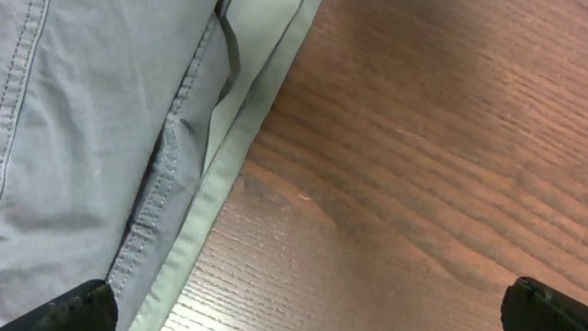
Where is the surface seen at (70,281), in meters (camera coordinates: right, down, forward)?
(-0.109, 0.056, 0.205)

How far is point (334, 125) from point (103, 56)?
0.425ft

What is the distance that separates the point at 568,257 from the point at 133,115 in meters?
0.266

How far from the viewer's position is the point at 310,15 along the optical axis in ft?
0.804

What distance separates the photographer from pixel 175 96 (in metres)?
0.207

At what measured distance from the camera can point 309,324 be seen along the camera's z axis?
0.236 metres

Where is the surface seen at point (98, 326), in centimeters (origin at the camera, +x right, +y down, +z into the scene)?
(-4.2, 3.4, 9.0)

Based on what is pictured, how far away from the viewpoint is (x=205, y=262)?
9.23 inches

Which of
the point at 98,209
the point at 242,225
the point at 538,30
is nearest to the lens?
the point at 98,209

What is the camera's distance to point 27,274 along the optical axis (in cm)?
20.5

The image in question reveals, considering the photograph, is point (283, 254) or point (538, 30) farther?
point (538, 30)

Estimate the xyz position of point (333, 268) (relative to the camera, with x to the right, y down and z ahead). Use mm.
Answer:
(23, 59, 238)

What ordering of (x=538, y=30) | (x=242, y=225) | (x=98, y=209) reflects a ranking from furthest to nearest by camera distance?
1. (x=538, y=30)
2. (x=242, y=225)
3. (x=98, y=209)

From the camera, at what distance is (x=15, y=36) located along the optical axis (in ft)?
0.693

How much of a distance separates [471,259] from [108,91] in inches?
8.79

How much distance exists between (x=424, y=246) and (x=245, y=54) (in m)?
0.153

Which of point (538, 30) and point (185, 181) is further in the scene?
point (538, 30)

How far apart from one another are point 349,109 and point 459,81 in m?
0.073

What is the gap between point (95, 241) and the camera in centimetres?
20.5

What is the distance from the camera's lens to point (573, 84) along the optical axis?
0.256 metres

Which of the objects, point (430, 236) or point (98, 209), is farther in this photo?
point (430, 236)

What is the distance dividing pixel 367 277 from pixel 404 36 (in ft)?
0.488

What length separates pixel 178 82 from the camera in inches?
8.16
